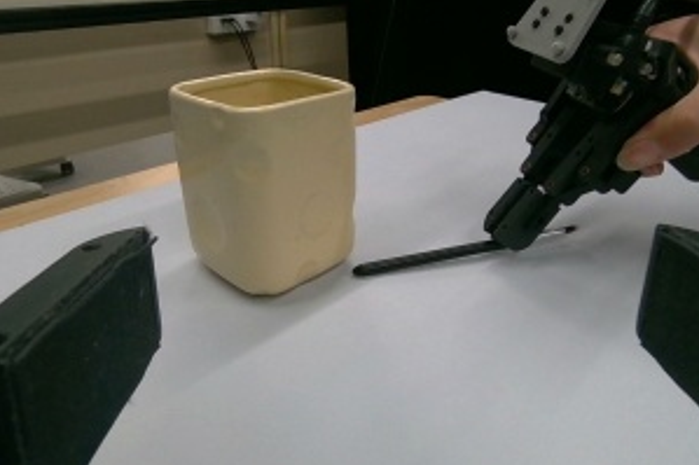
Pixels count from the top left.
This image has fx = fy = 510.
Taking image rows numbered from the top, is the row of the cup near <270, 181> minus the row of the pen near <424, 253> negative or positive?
negative
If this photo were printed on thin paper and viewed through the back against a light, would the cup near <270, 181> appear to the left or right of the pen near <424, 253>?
right
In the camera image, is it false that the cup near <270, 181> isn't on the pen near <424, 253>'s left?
yes
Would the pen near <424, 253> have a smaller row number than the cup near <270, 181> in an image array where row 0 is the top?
no
